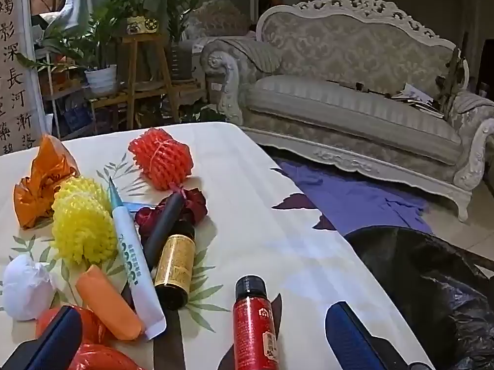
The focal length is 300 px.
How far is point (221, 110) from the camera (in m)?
1.729
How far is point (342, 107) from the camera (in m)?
1.353
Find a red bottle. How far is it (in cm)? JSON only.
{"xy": [254, 328], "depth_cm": 15.2}
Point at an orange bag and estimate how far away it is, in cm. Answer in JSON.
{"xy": [52, 164], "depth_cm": 26.3}
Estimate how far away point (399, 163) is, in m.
1.343
